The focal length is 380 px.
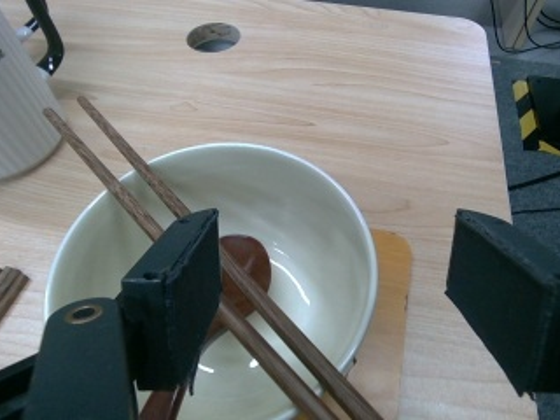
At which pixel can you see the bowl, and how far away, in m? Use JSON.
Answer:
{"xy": [300, 200], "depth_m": 0.182}

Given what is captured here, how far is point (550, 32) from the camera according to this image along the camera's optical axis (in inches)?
54.11

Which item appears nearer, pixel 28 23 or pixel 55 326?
pixel 55 326

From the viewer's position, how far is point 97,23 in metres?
0.377

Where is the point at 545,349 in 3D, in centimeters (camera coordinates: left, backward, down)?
(-4.8, -6.5, 2.5)

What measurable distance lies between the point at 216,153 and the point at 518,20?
152.8 centimetres

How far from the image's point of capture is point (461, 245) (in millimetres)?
91

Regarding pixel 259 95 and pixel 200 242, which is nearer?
pixel 200 242

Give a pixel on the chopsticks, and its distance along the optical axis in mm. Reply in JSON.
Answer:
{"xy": [146, 174], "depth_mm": 170}

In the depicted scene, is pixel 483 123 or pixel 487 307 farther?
pixel 483 123

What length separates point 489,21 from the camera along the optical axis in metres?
1.418

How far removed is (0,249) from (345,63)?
0.283 m

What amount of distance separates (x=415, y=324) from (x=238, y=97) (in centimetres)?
21.3

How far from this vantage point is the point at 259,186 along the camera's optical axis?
0.189 metres

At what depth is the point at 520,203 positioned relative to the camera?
0.957 meters

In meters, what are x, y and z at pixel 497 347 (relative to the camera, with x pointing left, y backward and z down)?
(-0.046, -0.078, 0.029)

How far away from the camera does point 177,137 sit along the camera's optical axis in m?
0.281

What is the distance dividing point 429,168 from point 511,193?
0.890 meters

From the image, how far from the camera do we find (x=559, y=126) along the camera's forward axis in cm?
107.7
